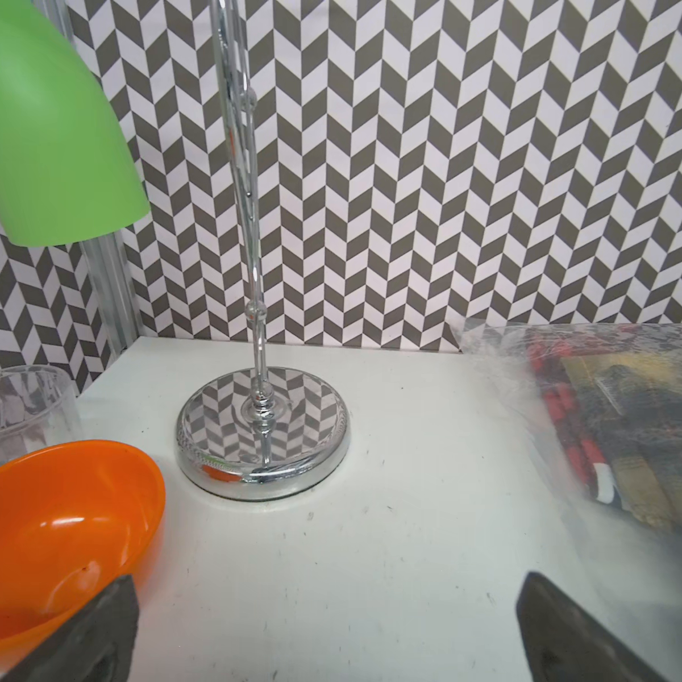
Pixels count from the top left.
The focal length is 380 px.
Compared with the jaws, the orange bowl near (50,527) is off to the left.
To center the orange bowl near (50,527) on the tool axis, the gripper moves 17.0 cm to the left and 13.1 cm down.
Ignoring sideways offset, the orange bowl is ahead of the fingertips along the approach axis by 12.3 cm.
